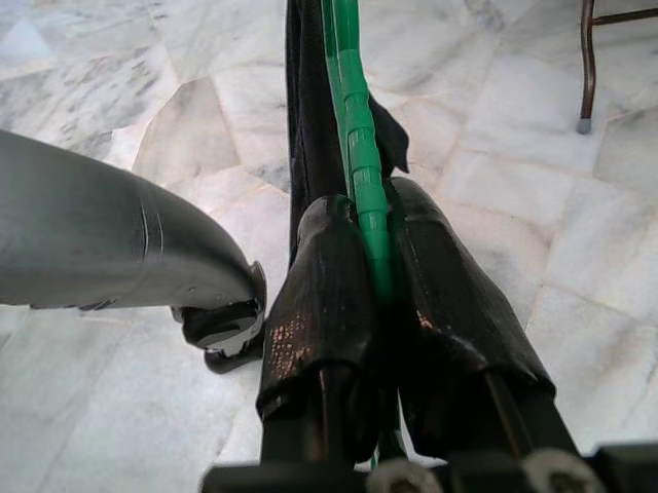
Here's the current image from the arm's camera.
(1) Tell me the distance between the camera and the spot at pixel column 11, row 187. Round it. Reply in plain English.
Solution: It's about 20 cm away.
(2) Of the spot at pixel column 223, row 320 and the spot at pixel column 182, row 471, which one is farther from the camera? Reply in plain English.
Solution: The spot at pixel column 182, row 471.
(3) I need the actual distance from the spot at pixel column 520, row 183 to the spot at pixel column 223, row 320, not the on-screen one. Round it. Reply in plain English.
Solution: Straight line: 71 cm.
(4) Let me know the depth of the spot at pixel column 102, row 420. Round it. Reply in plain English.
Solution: Close to 73 cm.
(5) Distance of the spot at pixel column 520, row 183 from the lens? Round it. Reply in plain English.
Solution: The depth is 86 cm.
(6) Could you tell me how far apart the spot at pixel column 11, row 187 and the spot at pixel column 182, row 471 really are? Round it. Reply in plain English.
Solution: About 63 cm, straight-line.
